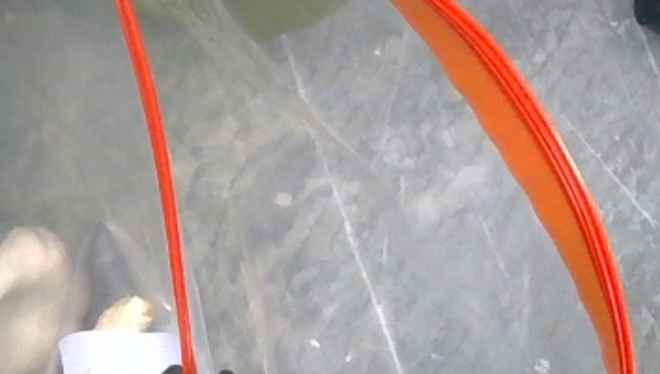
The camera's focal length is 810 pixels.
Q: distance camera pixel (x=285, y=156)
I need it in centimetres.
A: 39 centimetres from the camera.
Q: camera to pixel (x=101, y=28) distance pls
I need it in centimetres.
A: That's 36 centimetres.
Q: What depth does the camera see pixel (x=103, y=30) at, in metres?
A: The camera is 0.36 metres from pixel (x=103, y=30).
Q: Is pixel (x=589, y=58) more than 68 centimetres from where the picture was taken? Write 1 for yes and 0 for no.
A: 0
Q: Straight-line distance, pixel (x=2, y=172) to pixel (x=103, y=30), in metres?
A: approx 0.08 metres
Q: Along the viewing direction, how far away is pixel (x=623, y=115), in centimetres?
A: I'd estimate 49 centimetres.
